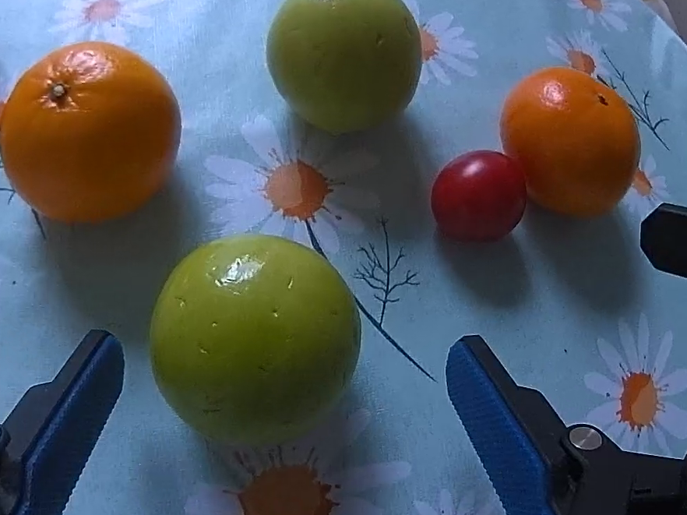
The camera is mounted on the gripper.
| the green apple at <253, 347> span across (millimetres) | 48 |
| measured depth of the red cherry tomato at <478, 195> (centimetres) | 14 |
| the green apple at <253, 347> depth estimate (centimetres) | 9 |
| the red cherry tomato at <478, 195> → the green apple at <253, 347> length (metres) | 0.09 |
